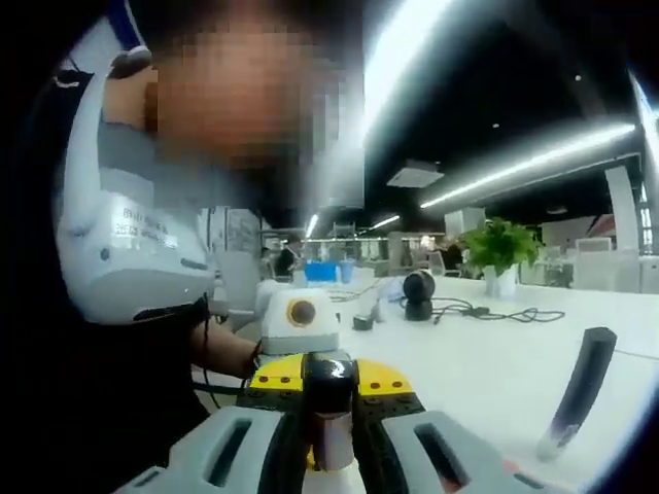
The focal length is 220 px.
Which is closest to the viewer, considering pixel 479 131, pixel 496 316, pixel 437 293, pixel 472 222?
pixel 496 316

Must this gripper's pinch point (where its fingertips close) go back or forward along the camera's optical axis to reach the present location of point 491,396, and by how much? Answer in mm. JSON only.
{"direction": "forward", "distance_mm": 52}

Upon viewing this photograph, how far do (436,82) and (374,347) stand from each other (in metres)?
2.48

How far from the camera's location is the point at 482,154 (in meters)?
2.71

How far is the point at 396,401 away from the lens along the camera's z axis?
6.5cm

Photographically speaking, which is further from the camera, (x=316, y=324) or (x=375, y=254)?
(x=375, y=254)

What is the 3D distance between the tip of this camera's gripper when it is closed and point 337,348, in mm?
100

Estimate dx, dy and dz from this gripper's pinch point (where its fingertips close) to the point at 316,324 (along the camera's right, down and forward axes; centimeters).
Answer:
(-3.3, 1.5, 7.9)

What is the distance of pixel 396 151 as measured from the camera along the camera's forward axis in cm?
313.4

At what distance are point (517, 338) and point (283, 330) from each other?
466mm

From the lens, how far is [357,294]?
1.04m

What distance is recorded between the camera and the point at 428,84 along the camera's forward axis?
5.392 feet

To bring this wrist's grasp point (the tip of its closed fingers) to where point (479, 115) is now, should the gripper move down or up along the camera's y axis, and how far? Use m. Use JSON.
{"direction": "up", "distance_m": 1.767}

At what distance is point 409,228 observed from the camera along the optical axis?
197.99 inches

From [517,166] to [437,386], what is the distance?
13.152ft

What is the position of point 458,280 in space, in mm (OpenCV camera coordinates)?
(820, 186, 1328)

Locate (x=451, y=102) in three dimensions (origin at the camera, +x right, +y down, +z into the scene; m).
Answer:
(1.300, -1.739, 1.821)

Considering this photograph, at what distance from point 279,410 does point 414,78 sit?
253.4 cm

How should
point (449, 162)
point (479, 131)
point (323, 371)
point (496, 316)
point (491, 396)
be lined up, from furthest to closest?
point (449, 162)
point (479, 131)
point (496, 316)
point (491, 396)
point (323, 371)

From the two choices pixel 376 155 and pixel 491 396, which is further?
pixel 376 155

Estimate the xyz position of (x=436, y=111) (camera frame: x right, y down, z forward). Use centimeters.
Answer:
(118.6, -172.5, 205.9)

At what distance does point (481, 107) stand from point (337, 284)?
8.529ft

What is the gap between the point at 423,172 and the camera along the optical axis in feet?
11.27

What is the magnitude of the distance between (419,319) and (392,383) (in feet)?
1.77

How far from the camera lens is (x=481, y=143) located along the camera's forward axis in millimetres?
2435

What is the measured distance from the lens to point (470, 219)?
3.99 metres

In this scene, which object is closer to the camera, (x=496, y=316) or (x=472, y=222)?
(x=496, y=316)
